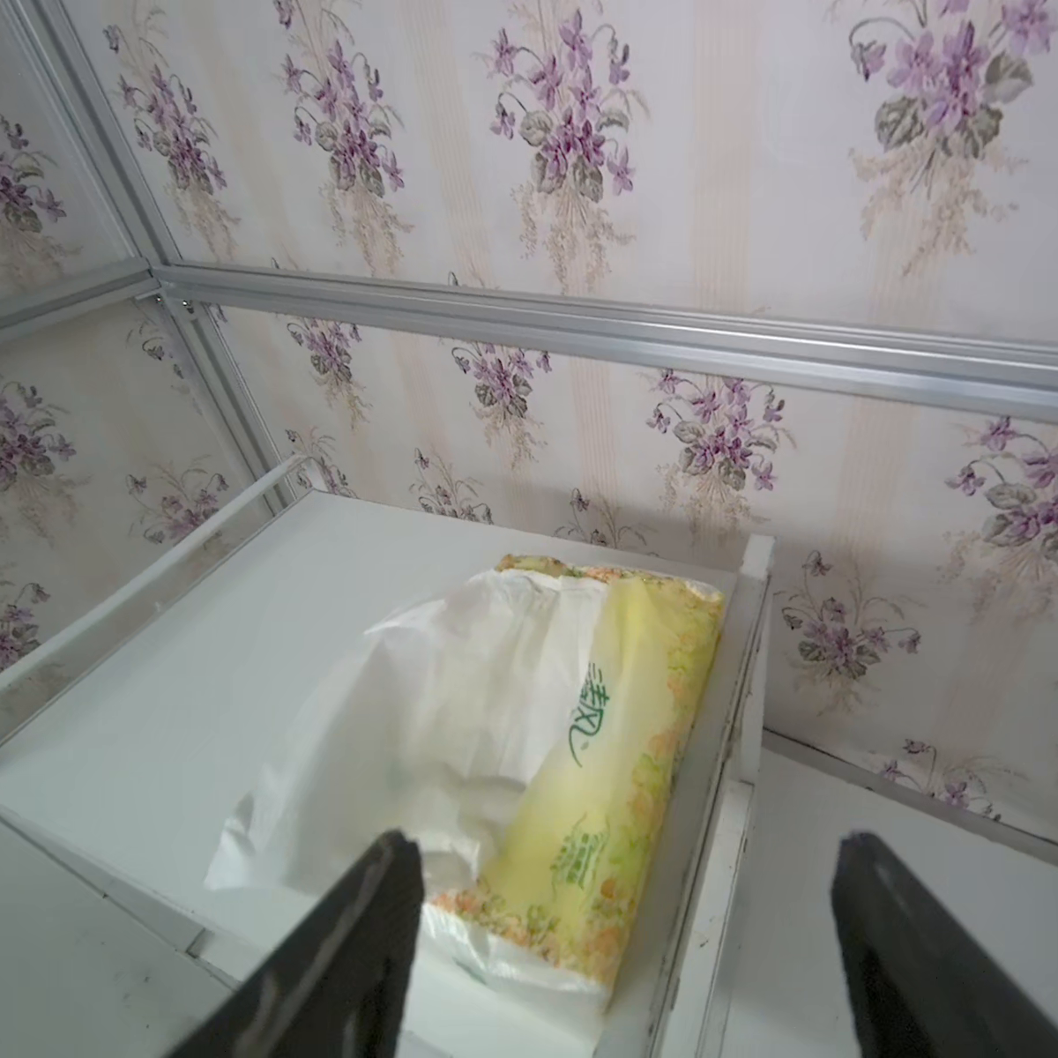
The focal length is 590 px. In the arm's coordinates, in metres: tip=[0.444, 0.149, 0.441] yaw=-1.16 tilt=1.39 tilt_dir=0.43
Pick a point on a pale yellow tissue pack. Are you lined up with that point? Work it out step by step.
Pale yellow tissue pack: at (554, 897)
Going straight down, the gripper lands at: (647, 1030)
Gap right in the image ≈ -0.022 m
Gap up in the image ≈ 0.020 m
Image right, in the arm's axes = (cos(yaw), sin(yaw)) = (cos(-1.16), sin(-1.16)) = (0.399, -0.917)
Image up, in the arm's axes = (-sin(yaw), cos(yaw)) = (0.917, 0.399)
Move = gap right * image right + gap up * image up = -0.022 * (0.399, -0.917) + 0.020 * (0.917, 0.399) = (0.010, 0.028) m
Target = tip + move = (0.444, 0.149) + (0.010, 0.028) = (0.454, 0.177) m
Length of the move = sqrt(0.010^2 + 0.028^2) = 0.030 m
Lined up (within 0.02 m)? 0.030 >= 0.02, so no
